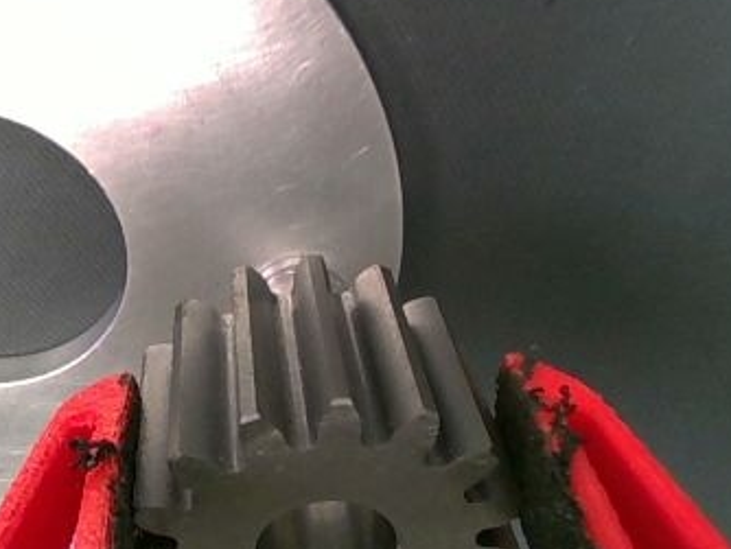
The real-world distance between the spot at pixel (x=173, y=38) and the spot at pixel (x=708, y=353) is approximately 11 cm.
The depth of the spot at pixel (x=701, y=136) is 14 cm.
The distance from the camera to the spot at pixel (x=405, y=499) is 9 cm.
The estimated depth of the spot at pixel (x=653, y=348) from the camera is 16 cm.
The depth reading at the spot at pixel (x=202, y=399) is 9 cm.
